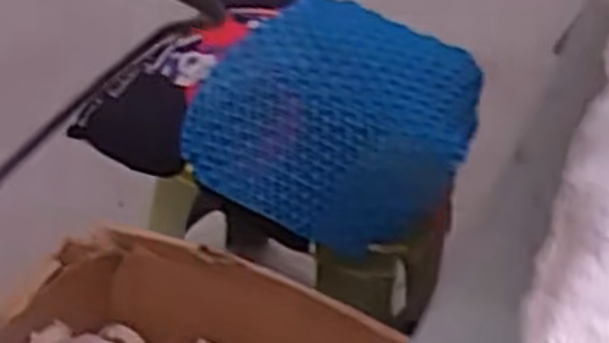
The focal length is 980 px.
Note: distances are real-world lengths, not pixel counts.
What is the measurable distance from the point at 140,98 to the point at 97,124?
65mm

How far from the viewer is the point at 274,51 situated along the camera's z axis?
3.566 ft

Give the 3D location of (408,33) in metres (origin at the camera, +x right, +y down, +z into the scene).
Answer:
(0.127, -0.169, 1.190)

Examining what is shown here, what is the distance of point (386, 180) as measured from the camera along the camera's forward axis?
1014 millimetres

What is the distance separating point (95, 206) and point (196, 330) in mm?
536

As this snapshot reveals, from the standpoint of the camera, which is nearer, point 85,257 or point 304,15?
point 85,257

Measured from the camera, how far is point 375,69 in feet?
3.613

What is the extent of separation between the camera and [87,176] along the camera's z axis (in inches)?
59.69

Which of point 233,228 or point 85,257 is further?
point 233,228

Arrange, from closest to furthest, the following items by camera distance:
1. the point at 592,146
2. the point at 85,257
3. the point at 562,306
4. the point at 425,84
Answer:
the point at 562,306, the point at 592,146, the point at 85,257, the point at 425,84

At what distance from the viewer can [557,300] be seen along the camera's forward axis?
1.407 feet

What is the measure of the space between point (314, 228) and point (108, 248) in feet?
0.694

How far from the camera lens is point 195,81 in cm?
107.8

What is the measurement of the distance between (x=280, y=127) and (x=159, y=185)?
0.529m

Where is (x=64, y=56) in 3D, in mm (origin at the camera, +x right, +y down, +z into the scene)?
(-467, -223, 1904)

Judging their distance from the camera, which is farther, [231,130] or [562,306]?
[231,130]

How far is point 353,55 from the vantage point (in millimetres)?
1118

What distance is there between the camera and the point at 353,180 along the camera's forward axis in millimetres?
1012

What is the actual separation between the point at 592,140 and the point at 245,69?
2.054 feet

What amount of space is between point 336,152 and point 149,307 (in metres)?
0.265

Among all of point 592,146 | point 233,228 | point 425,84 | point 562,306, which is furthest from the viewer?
point 233,228

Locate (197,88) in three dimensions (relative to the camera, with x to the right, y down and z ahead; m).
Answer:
(-0.116, -0.091, 1.068)

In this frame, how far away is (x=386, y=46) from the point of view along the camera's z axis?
114.4 centimetres
